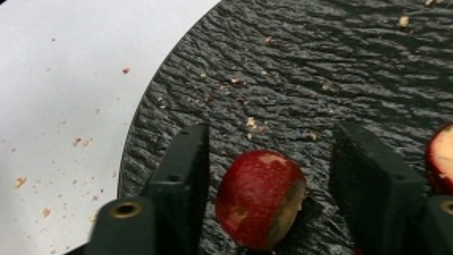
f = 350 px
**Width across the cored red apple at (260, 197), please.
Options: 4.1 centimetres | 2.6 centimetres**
2.6 centimetres

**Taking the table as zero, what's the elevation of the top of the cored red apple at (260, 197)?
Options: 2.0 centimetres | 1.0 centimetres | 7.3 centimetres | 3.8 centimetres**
3.8 centimetres

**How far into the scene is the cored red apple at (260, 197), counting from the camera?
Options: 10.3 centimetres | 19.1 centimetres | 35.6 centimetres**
10.3 centimetres

